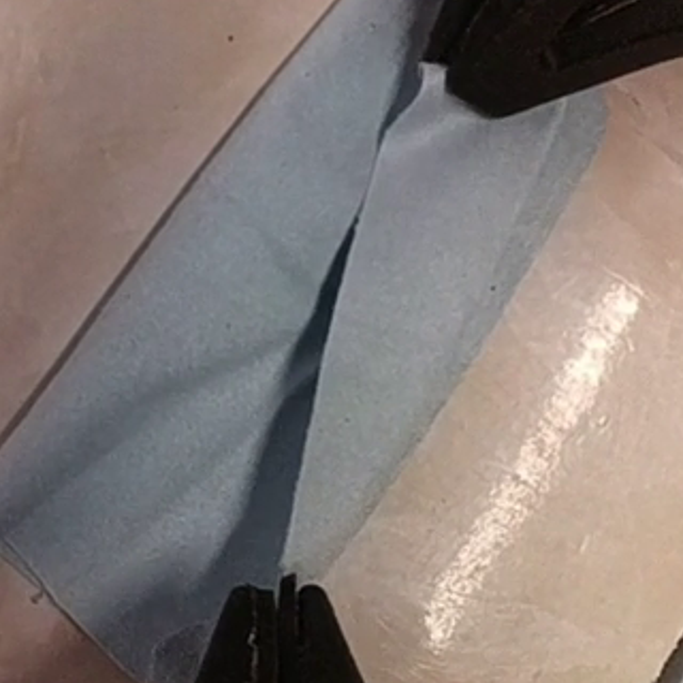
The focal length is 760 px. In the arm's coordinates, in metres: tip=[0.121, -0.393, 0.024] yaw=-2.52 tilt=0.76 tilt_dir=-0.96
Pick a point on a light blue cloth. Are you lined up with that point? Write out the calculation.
Light blue cloth: pixel (214, 438)
Spot straight below the gripper: (274, 595)
Gap right in the picture ≈ -0.009 m
Gap up in the picture ≈ 0.026 m
Picture right, in the arm's axes = (cos(yaw), sin(yaw)) = (cos(-2.52), sin(-2.52)) = (-0.813, -0.582)
Picture up, in the arm's axes = (-sin(yaw), cos(yaw)) = (0.582, -0.813)
Move = gap right × picture right + gap up × picture up = -0.009 × (-0.813, -0.582) + 0.026 × (0.582, -0.813) = (0.022, -0.016) m
Target = tip + move = (0.121, -0.393) + (0.022, -0.016) = (0.143, -0.409) m
Distance to move = √(0.022² + (-0.016)²) = 0.027 m
Lined up (within 0.02 m)? 0.027 ≥ 0.02, so no
